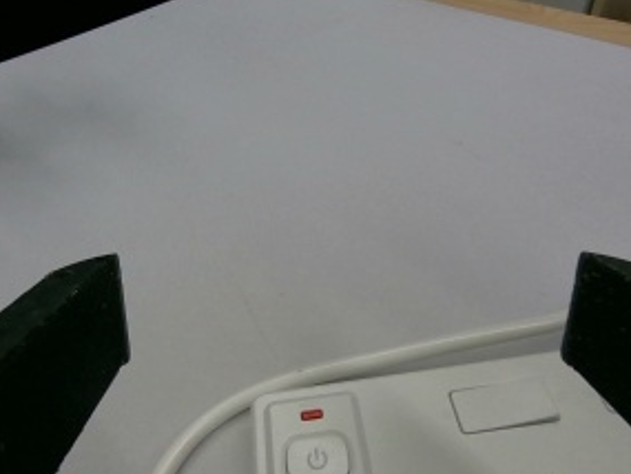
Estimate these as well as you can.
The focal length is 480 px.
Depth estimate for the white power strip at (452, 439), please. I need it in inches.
Its depth is about 6 inches.
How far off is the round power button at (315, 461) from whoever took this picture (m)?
Depth: 0.14 meters.
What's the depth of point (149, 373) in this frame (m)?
Maybe 0.19 meters.
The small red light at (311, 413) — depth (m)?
Depth: 0.15 meters.
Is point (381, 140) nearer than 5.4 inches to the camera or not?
no
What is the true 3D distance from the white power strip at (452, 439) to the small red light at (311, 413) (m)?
Best guess: 0.04 meters.
